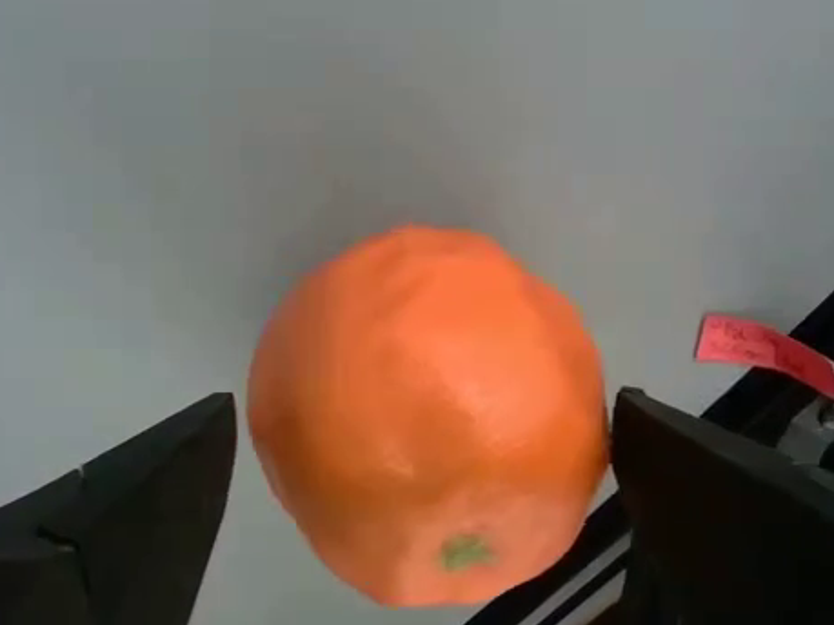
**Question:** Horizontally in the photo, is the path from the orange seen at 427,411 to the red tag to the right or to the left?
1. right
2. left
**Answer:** 1.

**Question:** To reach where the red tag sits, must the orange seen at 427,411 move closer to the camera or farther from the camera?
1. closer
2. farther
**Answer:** 2.

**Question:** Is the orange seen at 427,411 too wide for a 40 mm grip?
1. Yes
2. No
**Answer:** 1.

